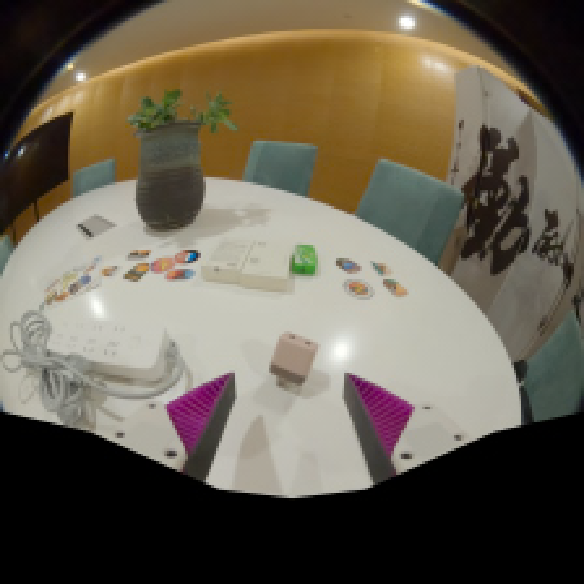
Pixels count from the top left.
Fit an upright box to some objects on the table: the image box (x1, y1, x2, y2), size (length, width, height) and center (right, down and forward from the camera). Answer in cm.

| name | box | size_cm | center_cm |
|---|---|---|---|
| pink charger cube | [269, 334, 318, 386] | [3.4, 2.8, 7.9] | [-0.1, 8.0, 21.4] |

